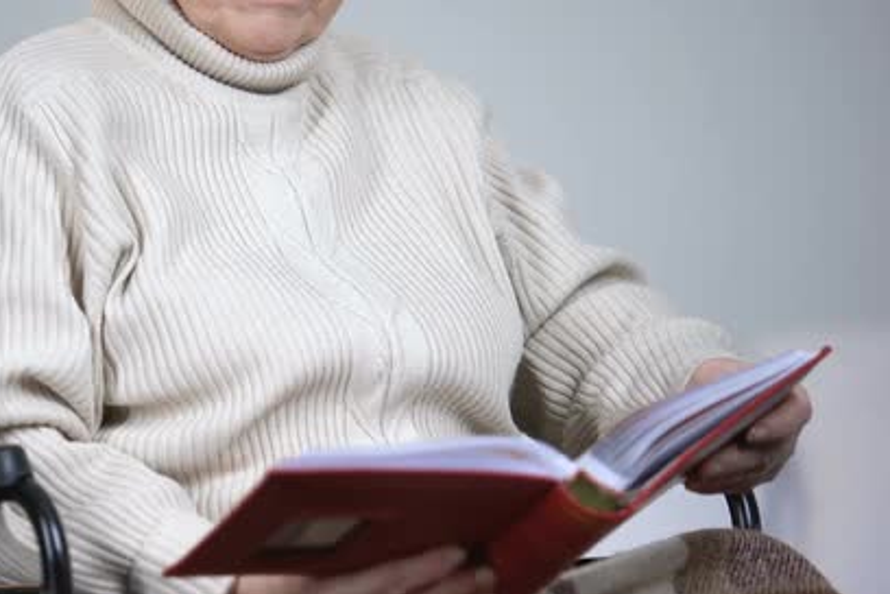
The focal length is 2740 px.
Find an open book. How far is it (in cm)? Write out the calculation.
Pixel: (480, 492)
Opposite edges: (166, 571), (827, 348)
Apparent span = sqrt((827 - 166)^2 + (571 - 348)^2) = 698 px
True span: about 43.0 cm
Depth = focal length * true span / apparent span = 2740 * 43.0 / 698 = 168.8 cm
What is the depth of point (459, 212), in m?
2.320
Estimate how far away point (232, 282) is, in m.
2.114
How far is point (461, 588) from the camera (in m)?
1.785
